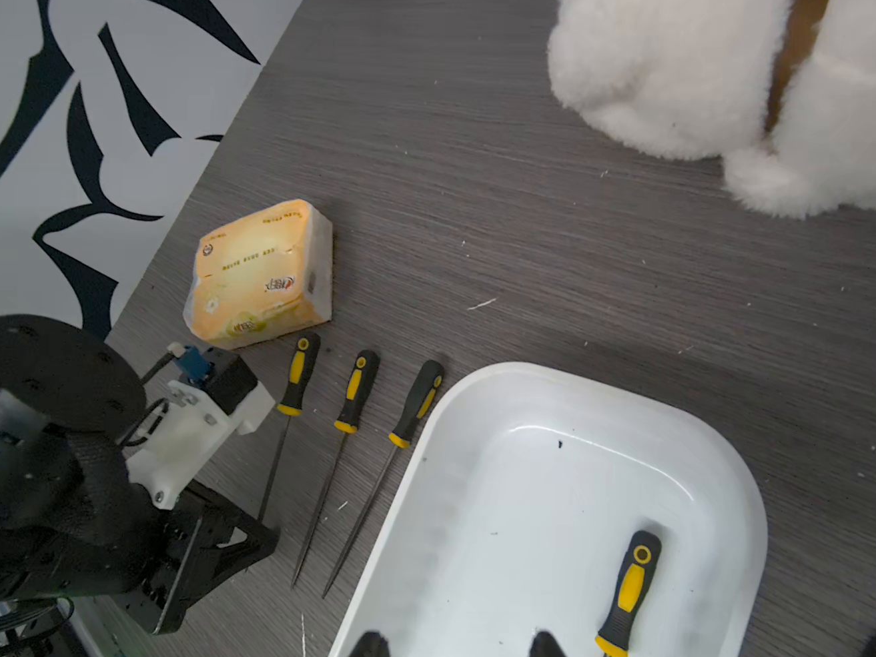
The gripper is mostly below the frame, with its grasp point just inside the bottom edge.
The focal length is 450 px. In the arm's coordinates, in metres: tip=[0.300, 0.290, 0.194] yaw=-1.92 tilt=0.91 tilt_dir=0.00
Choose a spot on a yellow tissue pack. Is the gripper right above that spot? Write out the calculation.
Yellow tissue pack: pixel (263, 263)
Going straight down, the gripper lands at: (597, 609)
Gap right in the picture ~ -0.248 m
Gap up in the picture ~ 0.251 m
Picture right, in the arm's axes = (cos(yaw), sin(yaw)) = (cos(-1.92), sin(-1.92)) = (-0.342, -0.940)
Picture up, in the arm's axes = (-sin(yaw), cos(yaw)) = (0.940, -0.342)
Move = gap right * picture right + gap up * picture up = -0.248 * (-0.342, -0.940) + 0.251 * (0.940, -0.342) = (0.321, 0.147) m
Goal = tip + move = (0.300, 0.290) + (0.321, 0.147) = (0.621, 0.437) m
Length of the move = sqrt(0.321**2 + 0.147**2) = 0.353 m
Lined up (within 0.02 m)? 0.353 >= 0.02, so no
